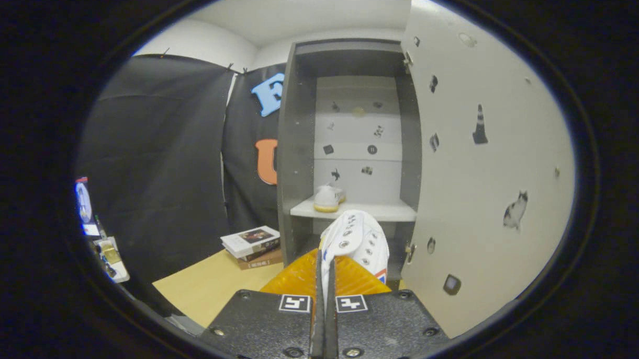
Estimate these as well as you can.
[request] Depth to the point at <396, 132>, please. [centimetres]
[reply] Looking through the camera, the point at <396, 132> is about 59.3 cm away.
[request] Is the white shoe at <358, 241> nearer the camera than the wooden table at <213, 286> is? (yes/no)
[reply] yes
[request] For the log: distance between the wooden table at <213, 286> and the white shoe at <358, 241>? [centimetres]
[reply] The direct distance between the wooden table at <213, 286> and the white shoe at <358, 241> works out to 63.1 cm.
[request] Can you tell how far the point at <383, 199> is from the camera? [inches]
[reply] The camera sees the point at <383, 199> at a depth of 24.3 in.
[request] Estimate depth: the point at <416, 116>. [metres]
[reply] In this image, the depth of the point at <416, 116> is roughly 0.411 m.
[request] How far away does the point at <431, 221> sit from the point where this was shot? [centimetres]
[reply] Looking through the camera, the point at <431, 221> is about 28.6 cm away.
